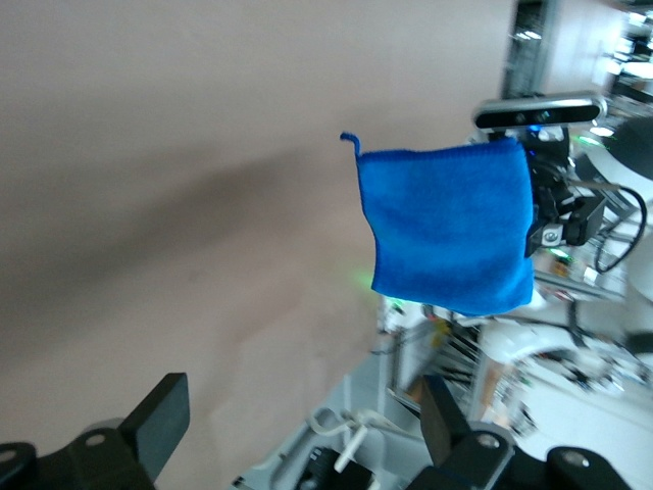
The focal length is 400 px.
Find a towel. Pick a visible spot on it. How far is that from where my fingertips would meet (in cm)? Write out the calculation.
Where the fingertips would meet: at (304, 399), depth ≈ 16.4 cm
Towel: at (447, 211), depth ≈ 34.3 cm
Ahead = object depth − fingertip depth = 34.3 − 16.4 = 17.9 cm
Right of the fingertips ≈ 11.2 cm
Down from the fingertips ≈ -9.5 cm
Straight-line distance = √(ahead² + right² + down²) = √(17.9² + 11.2² + (-9.5)²) = 23.2 cm
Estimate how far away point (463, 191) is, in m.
0.332
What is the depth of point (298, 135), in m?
0.705
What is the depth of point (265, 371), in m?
0.804
